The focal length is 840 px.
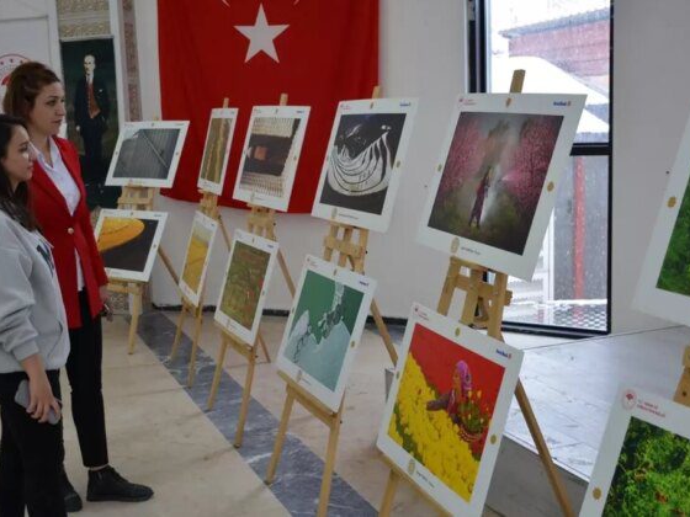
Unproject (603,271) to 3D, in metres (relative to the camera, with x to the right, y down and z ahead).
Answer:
(1.49, 0.07, 4.94)

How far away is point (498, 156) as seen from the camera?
2448mm

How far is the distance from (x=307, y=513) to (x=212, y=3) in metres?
3.79

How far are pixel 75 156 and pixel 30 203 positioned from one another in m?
0.72

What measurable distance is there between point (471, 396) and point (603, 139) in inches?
118

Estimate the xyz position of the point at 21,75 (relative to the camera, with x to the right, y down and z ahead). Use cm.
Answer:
(-99, -56, 255)

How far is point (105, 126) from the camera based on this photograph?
5.88m

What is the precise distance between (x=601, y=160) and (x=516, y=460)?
2.54m

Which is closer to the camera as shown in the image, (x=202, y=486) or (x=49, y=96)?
(x=49, y=96)

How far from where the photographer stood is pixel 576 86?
4.83 meters

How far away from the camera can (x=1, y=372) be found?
1999 millimetres

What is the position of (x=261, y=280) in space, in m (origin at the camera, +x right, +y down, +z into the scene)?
(-0.35, 0.09, 3.56)

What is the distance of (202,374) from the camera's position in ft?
14.9

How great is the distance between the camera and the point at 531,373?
3459 mm

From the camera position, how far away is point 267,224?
3.89 m

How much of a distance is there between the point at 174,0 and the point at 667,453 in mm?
4856

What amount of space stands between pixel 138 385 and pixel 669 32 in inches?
125

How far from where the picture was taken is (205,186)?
472cm

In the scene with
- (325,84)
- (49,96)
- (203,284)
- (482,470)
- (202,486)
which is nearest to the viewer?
(482,470)

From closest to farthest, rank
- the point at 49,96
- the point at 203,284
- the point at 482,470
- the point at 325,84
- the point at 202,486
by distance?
the point at 482,470 → the point at 49,96 → the point at 202,486 → the point at 203,284 → the point at 325,84

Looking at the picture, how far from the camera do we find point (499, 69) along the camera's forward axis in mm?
5137

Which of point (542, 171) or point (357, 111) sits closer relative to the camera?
point (542, 171)

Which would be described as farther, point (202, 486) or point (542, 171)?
point (202, 486)
